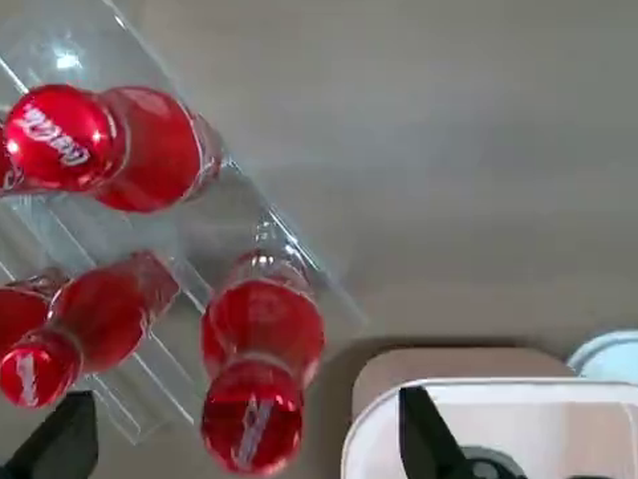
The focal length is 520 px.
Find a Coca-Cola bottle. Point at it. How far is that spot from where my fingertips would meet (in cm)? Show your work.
Where the fingertips would meet: at (252, 391), depth ≈ 15.6 cm
Coca-Cola bottle: at (252, 376), depth ≈ 14.2 cm
Ahead = object depth - fingertip depth = 14.2 - 15.6 = -1.4 cm
Right of the fingertips ≈ 0.1 cm
Down from the fingertips ≈ -0.9 cm
Total distance = sqrt(ahead^2 + right^2 + down^2) = sqrt((-1.4)^2 + 0.1^2 + (-0.9)^2) = 1.7 cm
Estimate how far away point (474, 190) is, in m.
0.460
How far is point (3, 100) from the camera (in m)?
0.457
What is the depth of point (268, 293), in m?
0.199
